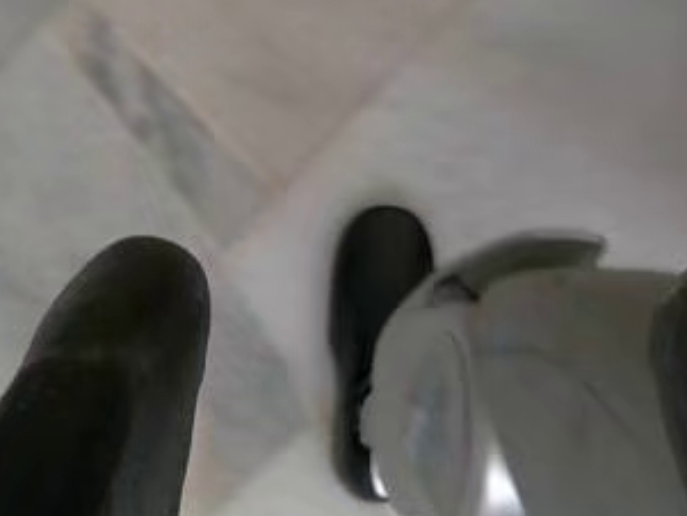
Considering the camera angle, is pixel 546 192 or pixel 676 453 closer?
pixel 676 453

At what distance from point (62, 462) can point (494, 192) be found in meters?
0.598

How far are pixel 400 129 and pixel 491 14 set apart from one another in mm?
100

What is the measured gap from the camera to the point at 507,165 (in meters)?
0.644

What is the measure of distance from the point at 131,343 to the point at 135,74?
1.954ft

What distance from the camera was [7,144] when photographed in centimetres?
64.8

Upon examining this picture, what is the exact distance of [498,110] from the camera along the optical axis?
2.112 ft

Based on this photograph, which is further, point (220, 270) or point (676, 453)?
point (220, 270)

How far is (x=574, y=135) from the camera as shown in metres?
0.644

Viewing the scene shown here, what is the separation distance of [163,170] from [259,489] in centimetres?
23.0

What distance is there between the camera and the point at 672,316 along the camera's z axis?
9.9cm

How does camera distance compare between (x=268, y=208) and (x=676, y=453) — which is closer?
(x=676, y=453)

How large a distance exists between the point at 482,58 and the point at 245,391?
11.09 inches

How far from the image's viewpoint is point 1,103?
2.124 ft

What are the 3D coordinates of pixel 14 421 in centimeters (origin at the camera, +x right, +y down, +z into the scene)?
(-2.3, 1.1, 6.6)

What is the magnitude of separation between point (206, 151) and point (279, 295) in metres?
0.111

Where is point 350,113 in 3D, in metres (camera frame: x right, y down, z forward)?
(0.005, -0.099, 0.644)

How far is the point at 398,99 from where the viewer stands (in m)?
0.644

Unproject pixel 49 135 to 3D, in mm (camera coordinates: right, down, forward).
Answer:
(-201, -83, 647)

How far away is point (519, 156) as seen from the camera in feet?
2.114

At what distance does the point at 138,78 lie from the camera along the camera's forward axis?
0.645m
